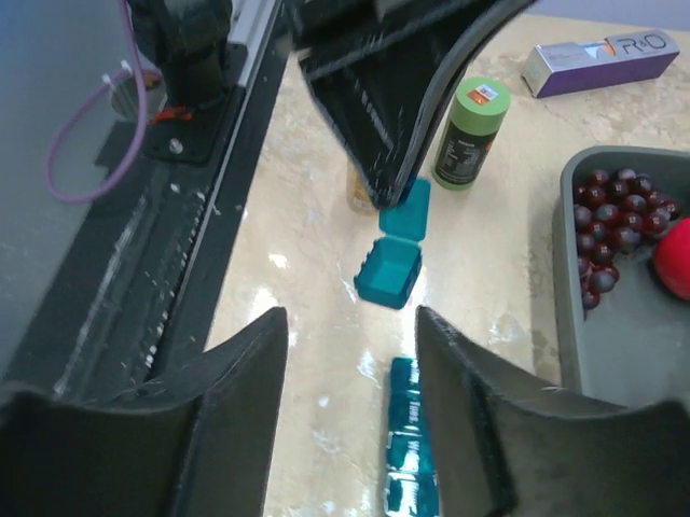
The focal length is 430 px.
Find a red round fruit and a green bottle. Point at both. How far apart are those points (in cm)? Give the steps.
Red round fruit: at (672, 253), depth ≈ 37.3 cm
Green bottle: at (480, 105), depth ≈ 36.7 cm
Offset in the image plane ≈ 21.6 cm
Depth offset = 37.3 - 36.7 = 0.6 cm
Total distance = sqrt(offset in the image plane^2 + depth offset^2) = sqrt(21.6^2 + 0.6^2) = 21.6 cm
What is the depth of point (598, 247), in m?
0.38
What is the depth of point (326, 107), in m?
0.20
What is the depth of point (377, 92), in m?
0.19
